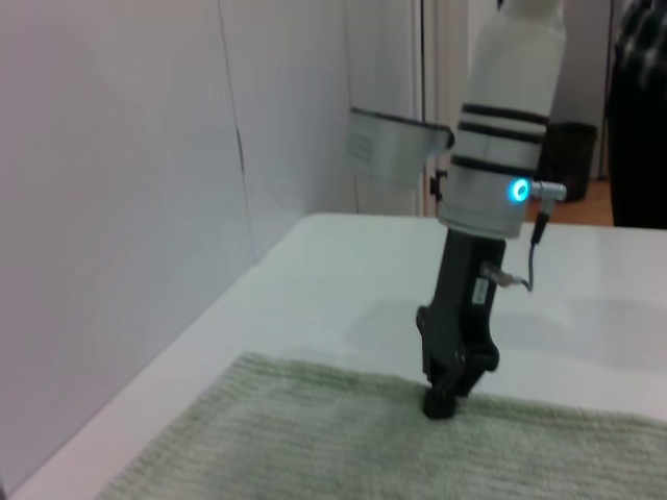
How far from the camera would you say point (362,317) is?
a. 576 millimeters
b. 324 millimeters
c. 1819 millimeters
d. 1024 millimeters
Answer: a
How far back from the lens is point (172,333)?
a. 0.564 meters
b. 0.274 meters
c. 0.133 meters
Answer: a
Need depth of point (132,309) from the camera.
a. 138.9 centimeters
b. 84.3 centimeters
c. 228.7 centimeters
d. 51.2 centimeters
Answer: d
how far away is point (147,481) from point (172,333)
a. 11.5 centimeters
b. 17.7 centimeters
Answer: b
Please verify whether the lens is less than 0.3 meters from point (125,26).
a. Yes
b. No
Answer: b
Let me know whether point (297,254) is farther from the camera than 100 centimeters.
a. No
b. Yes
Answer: a
